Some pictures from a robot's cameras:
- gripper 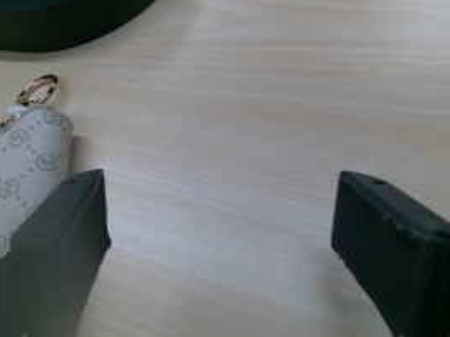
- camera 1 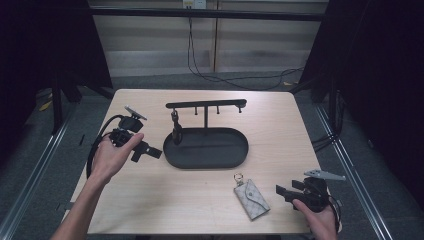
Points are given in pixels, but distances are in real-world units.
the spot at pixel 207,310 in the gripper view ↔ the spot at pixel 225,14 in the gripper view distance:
152 mm.
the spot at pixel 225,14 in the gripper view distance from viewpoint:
199 mm.
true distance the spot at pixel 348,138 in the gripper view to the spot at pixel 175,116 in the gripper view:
77 mm.
